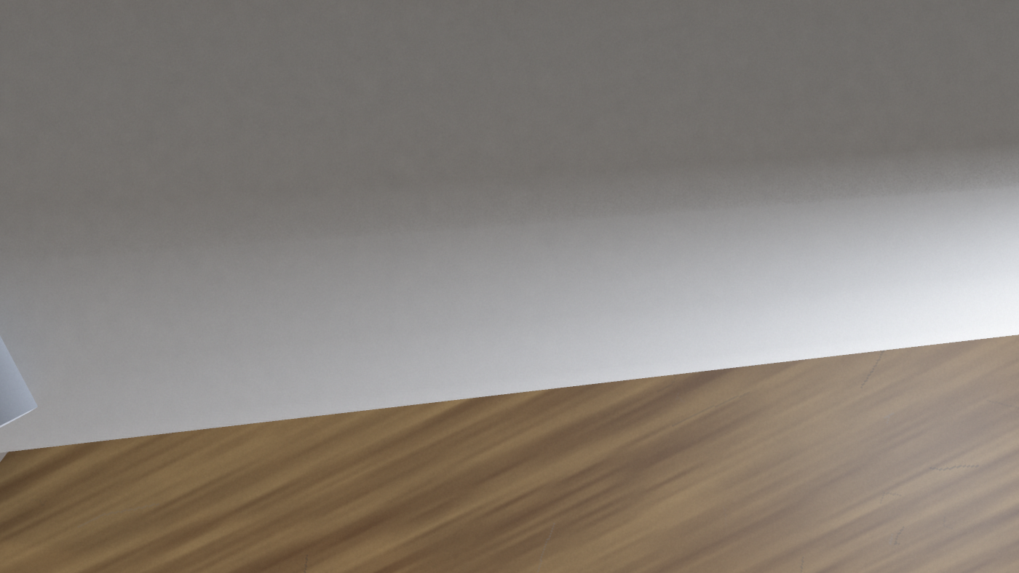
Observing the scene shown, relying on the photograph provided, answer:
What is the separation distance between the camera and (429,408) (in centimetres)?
102.6

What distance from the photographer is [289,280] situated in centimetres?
40.8

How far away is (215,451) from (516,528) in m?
0.088

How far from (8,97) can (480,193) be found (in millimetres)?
64

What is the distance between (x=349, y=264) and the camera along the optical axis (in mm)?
413

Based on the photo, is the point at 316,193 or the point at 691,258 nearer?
the point at 316,193

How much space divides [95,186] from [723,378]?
0.646m

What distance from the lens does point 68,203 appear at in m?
0.386

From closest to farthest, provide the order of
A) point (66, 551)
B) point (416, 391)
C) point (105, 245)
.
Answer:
point (105, 245), point (416, 391), point (66, 551)

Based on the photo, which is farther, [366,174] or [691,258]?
[691,258]

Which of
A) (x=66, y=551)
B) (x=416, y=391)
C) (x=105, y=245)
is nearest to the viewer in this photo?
(x=105, y=245)

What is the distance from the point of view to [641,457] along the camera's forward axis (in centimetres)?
102.6

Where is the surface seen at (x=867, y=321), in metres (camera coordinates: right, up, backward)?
(0.048, -0.005, -0.483)

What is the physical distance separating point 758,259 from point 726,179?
1.3 cm

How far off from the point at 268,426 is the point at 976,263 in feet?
1.829

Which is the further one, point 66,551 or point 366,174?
point 66,551

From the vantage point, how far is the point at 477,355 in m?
0.437

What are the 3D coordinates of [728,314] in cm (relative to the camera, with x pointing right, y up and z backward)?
(2.8, -0.4, -46.1)

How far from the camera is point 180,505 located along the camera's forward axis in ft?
3.373

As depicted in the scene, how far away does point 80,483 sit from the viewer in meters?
1.028

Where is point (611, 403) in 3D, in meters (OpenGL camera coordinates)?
(0.029, -0.033, -1.025)

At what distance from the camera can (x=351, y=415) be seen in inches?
40.42
